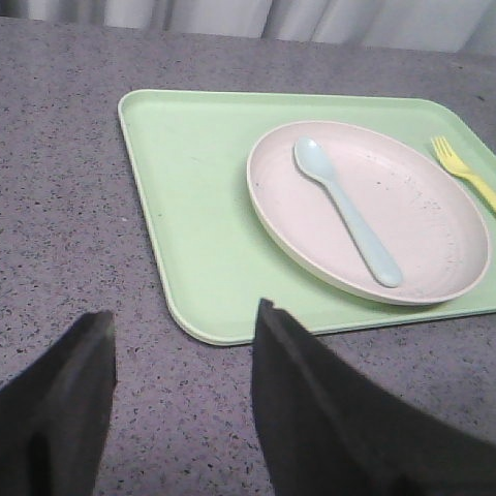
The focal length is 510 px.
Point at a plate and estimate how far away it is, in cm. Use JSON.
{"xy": [423, 216], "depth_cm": 44.4}
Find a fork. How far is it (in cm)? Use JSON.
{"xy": [447, 157], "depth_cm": 51.7}
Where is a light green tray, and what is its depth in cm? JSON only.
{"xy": [190, 140], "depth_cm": 45.6}
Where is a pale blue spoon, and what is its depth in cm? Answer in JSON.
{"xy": [312, 160], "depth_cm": 45.3}
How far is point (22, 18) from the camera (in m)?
0.557
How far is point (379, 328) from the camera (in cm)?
35.8
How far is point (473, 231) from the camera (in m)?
0.416
